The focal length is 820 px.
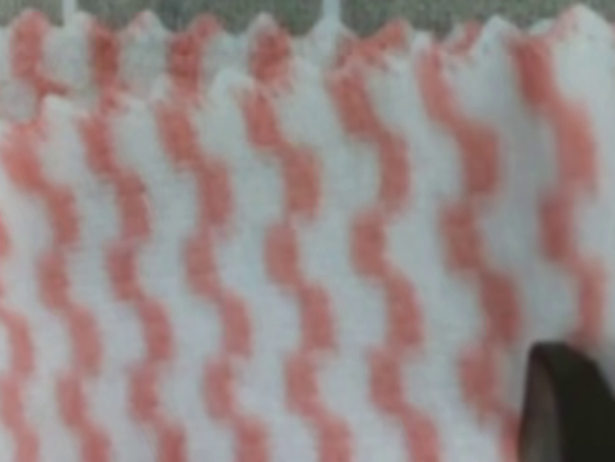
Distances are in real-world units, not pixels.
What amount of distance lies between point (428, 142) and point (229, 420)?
2.47 inches

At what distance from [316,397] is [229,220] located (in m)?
0.035

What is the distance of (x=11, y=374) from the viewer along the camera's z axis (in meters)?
0.164

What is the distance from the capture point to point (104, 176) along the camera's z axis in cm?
14.8

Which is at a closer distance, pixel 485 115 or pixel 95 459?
pixel 485 115

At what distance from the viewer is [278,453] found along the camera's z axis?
0.149 m

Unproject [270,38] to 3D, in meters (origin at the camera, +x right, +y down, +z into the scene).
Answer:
(-0.006, -0.031, 0.135)

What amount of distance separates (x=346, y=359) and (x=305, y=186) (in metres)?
0.031

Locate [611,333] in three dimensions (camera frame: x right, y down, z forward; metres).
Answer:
(0.046, 0.016, 0.126)

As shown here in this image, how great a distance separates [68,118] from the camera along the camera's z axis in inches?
5.80

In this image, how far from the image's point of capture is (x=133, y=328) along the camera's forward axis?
6.05 inches

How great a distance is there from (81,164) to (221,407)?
5.1cm

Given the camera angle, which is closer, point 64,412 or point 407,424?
point 407,424

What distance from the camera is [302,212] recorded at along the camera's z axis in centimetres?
13.8

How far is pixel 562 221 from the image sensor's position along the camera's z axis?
0.126 meters

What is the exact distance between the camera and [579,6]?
11.9cm

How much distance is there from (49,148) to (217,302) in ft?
0.136

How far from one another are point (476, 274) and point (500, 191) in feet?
0.046

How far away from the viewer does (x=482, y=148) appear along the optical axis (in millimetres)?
128

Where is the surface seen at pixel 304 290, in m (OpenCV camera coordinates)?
(-0.001, 0.010, 0.141)

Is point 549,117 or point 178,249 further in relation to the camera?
point 178,249
